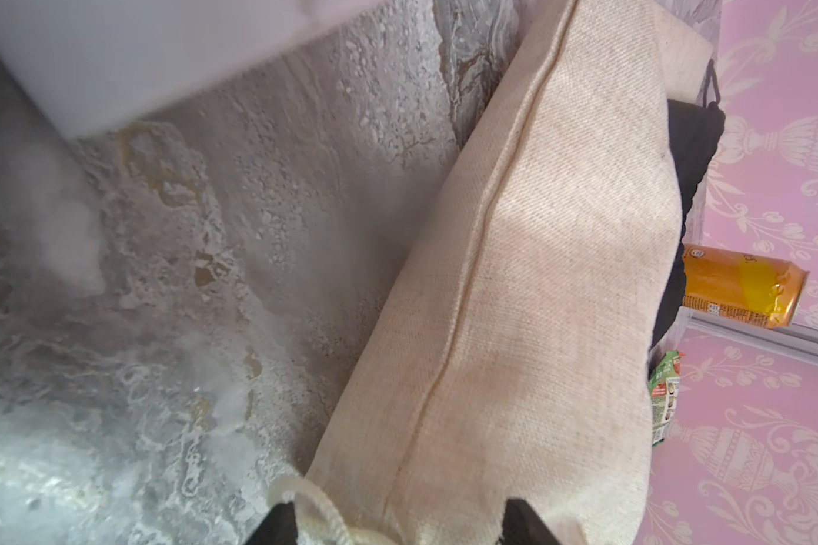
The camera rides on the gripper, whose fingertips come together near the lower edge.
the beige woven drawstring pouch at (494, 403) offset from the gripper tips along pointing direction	3 centimeters
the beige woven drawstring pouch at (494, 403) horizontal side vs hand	right
